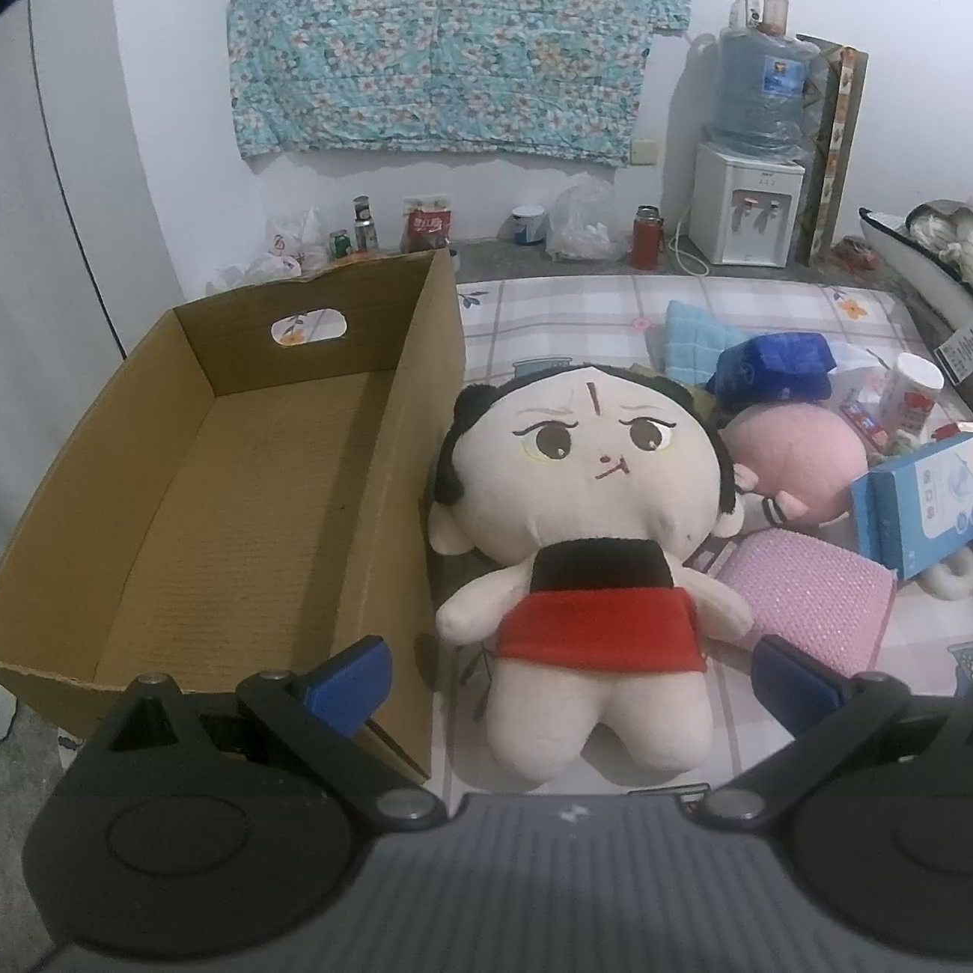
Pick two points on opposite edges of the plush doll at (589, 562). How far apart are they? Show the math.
Actual size ≈ 18.3 cm
Edges: (574, 367), (602, 721)
Size in the image = sqrt((602 - 574)^2 + (721 - 367)^2) = 355 px
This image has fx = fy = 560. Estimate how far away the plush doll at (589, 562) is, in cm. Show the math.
Distance from the camera = focal length * actual size / size in the image = 560 * 18.3 / 355 = 28.9 cm
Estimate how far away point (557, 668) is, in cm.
24.8
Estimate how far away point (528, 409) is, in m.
0.289
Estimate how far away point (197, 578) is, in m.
0.336
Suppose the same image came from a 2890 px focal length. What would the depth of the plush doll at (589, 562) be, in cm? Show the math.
Distance from the camera = focal length * actual size / size in the image = 2890 * 18.3 / 355 = 149.0 cm
